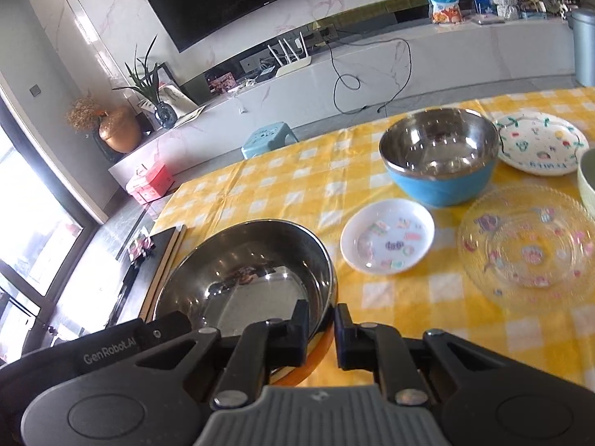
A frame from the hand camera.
(1) If this photo were printed and then turned round through a full circle, which side would the small white sticker plate seen at column 389, row 236 be on, right or left? Answer in JSON.
Solution: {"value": "right"}
(2) To drag the small white sticker plate seen at column 389, row 236 toward the middle of the image, which side of it do you hold, left or right? Answer in JSON.
Solution: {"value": "left"}
(3) If the robot kept only the right half of the image, would the part of the white patterned plate seen at column 540, row 143 still be visible? Answer in JSON.
Solution: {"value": "yes"}
